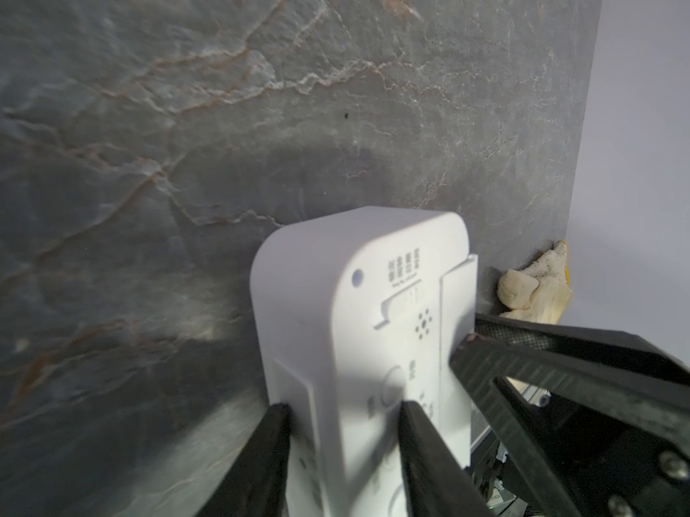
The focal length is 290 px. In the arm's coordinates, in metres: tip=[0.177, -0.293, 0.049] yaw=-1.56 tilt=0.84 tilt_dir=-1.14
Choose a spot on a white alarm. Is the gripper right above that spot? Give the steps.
White alarm: at (364, 278)
Spot straight below the gripper: (337, 419)
Gap right in the image ≈ -0.002 m
Gap up in the image ≈ 0.047 m
Image right, in the arm's axes = (cos(yaw), sin(yaw)) = (cos(-1.56), sin(-1.56)) = (0.011, -1.000)
Image up, in the arm's axes = (-sin(yaw), cos(yaw)) = (1.000, 0.011)
Move = gap right · image right + gap up · image up = -0.002 · (0.011, -1.000) + 0.047 · (1.000, 0.011) = (0.047, 0.003) m
Goal = tip + move = (0.177, -0.293) + (0.047, 0.003) = (0.224, -0.290) m
Distance to move = √(0.047² + 0.003²) = 0.047 m
Lined up (within 0.02 m)? 0.047 ≥ 0.02, so no
